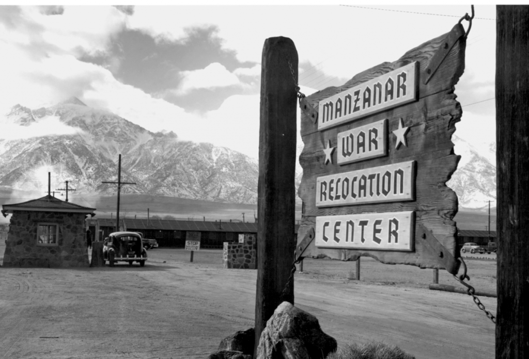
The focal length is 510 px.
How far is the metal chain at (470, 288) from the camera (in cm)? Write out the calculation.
Edge pixels: (458, 258), (494, 324)
Physical size: about 42.2 cm
Size in the image = sqrt((494 - 458)^2 + (324 - 258)^2) = 75 px
Depth = focal length * physical size / size in the image = 510 * 42.2 / 75 = 287.0 cm
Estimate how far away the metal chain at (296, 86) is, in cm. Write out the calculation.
Edge pixels: (287, 60), (303, 98)
Physical size: about 36.7 cm
Size in the image = sqrt((303 - 287)^2 + (98 - 60)^2) = 41 px
Depth = focal length * physical size / size in the image = 510 * 36.7 / 41 = 456.5 cm
